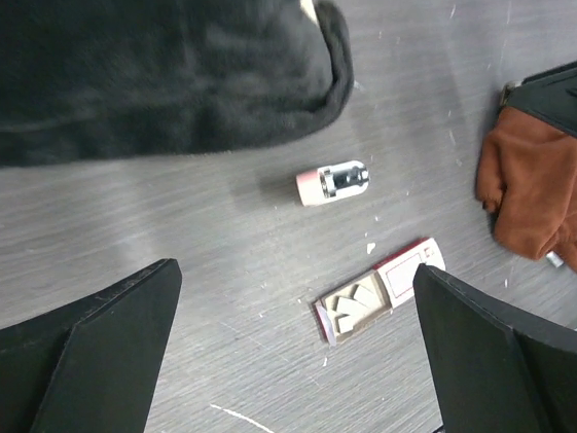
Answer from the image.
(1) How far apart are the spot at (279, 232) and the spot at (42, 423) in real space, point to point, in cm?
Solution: roughly 25.8 cm
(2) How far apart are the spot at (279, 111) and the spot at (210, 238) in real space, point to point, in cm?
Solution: roughly 10.5 cm
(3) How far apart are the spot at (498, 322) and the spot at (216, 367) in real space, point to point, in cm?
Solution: roughly 25.0 cm
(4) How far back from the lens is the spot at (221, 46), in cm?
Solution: roughly 21.2 cm
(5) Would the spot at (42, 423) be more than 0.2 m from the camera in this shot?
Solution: nope
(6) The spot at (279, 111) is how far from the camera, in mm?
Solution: roughly 275 mm
